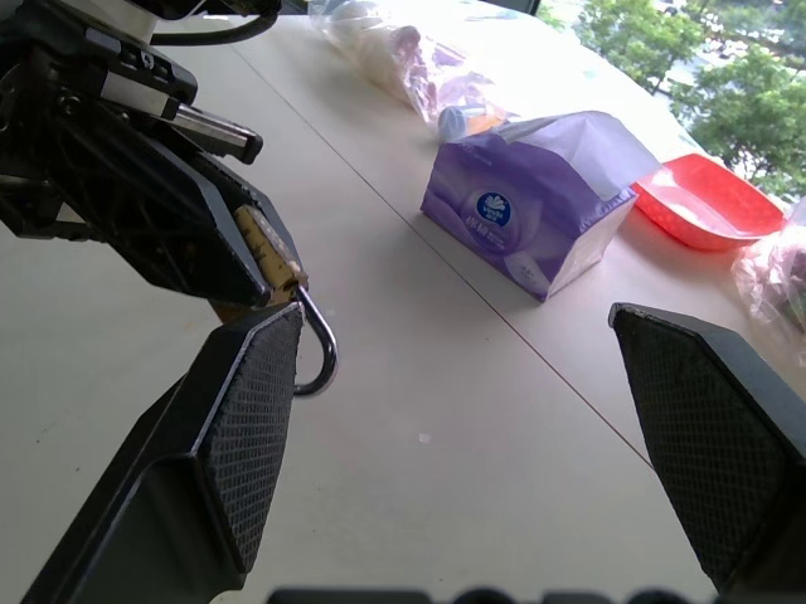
How far is the purple tissue pack from where the picture was taken, in inches?
12.1 inches

would the purple tissue pack be more than 2 inches across
Return a boolean.
True

